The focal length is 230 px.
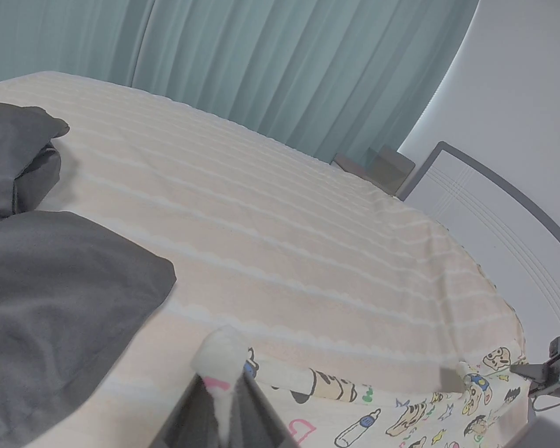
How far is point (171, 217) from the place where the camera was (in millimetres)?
265

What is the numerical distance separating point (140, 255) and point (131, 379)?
9.2 cm

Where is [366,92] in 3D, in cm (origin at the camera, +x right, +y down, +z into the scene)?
(56.5, -80.6, 131.6)

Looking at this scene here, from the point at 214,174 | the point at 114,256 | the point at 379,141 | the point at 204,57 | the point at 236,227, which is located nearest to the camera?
the point at 114,256

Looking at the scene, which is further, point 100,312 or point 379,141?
point 379,141

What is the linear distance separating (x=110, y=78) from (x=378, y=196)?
1.454 m

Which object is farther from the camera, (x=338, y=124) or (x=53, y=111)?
(x=338, y=124)

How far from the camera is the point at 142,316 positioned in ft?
0.458

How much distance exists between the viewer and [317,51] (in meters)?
1.104

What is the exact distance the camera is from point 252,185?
475 mm

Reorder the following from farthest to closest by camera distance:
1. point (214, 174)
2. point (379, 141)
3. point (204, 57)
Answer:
point (379, 141) → point (204, 57) → point (214, 174)

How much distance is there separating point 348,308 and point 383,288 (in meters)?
0.142

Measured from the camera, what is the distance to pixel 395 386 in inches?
9.31

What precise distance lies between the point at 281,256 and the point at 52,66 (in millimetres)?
1630

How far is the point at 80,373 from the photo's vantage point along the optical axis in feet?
0.266

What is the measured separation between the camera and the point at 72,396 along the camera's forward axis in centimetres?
7.3

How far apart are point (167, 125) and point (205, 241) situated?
1.485ft

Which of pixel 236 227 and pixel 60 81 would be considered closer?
pixel 236 227

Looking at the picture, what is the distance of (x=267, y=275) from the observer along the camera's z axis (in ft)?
0.905

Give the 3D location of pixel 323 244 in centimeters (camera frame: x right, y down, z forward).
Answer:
(8.0, 3.6, 42.1)

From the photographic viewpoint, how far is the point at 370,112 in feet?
4.612

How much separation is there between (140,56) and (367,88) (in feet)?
4.268

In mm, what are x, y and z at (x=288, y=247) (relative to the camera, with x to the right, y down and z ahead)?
(14, 36, 349)
